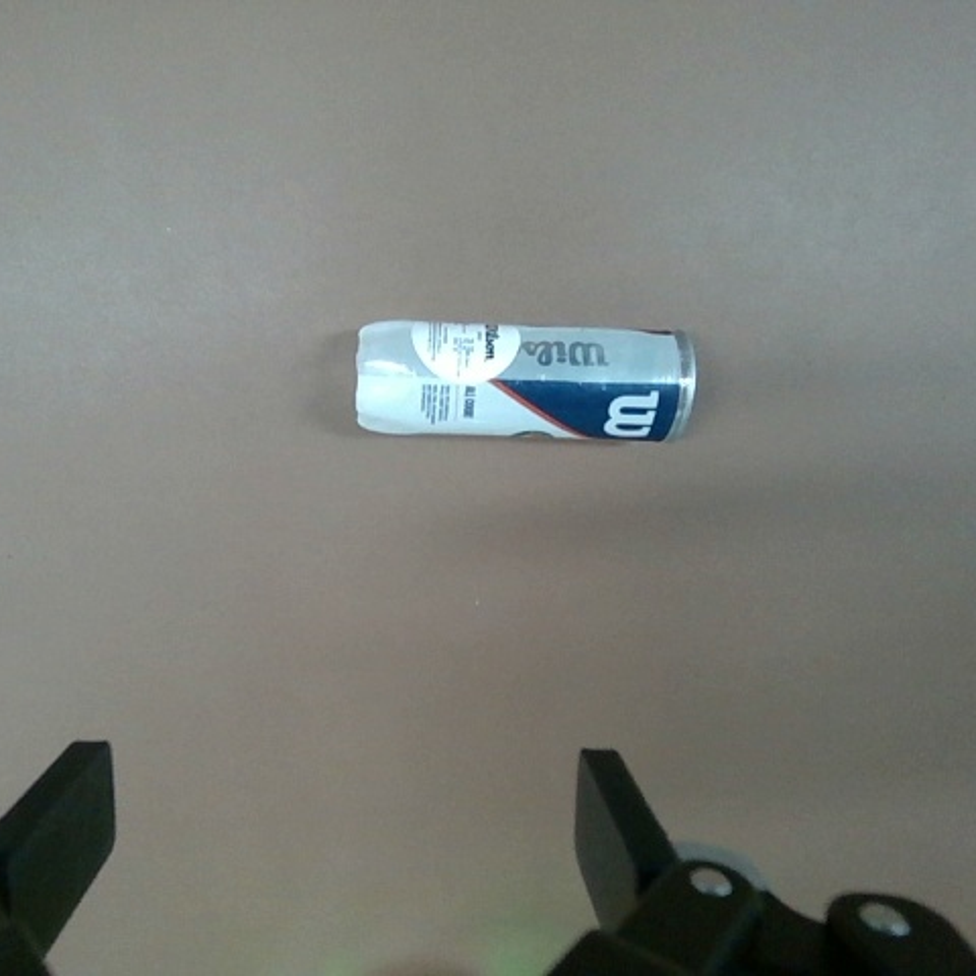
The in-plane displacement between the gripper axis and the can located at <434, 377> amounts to 1.3 in right and 4.2 in up.
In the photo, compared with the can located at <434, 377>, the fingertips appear lower.
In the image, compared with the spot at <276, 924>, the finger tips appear higher.
